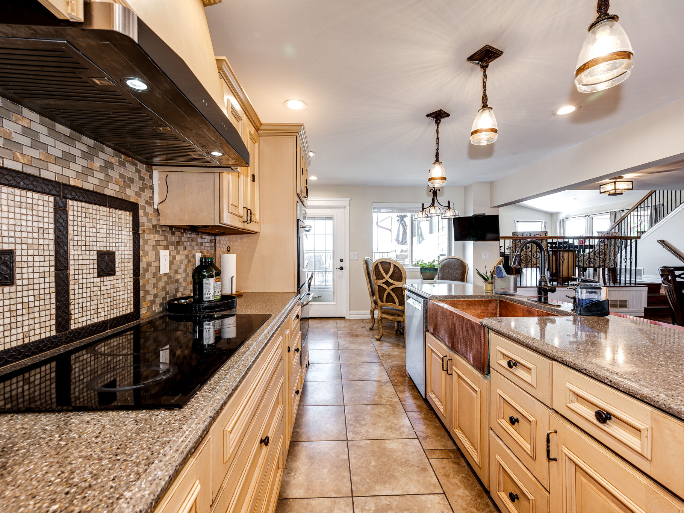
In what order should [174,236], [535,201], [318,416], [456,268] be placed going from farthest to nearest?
[535,201] > [456,268] > [318,416] > [174,236]

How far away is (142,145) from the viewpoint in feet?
4.09

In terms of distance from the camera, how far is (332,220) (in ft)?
17.7

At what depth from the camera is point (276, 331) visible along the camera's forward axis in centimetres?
140

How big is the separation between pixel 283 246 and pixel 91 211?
141 centimetres

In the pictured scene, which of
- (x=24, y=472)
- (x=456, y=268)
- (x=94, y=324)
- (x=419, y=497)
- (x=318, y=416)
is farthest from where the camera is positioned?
(x=456, y=268)

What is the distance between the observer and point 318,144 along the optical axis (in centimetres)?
340

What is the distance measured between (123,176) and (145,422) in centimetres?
122

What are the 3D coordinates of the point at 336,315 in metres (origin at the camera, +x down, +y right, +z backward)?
(1.09, -0.11, -5.52)

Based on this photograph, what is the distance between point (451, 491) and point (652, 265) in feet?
25.0

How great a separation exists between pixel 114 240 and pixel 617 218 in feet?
33.8

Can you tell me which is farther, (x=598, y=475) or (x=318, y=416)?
(x=318, y=416)

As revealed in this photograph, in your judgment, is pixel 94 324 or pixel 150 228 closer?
pixel 94 324

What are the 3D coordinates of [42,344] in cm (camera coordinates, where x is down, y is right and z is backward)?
(29, -97, -97)

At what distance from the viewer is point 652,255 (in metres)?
6.29

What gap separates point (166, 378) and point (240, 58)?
74.0 inches

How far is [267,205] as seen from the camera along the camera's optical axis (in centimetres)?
250

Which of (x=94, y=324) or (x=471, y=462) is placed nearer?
(x=94, y=324)

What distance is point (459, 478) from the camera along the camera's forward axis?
1.64 m

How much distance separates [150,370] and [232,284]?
4.46ft

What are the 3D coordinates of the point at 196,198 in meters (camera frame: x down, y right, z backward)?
(-0.31, -0.78, -1.61)

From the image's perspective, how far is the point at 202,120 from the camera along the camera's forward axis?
1001 mm

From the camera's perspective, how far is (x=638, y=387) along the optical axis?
746mm
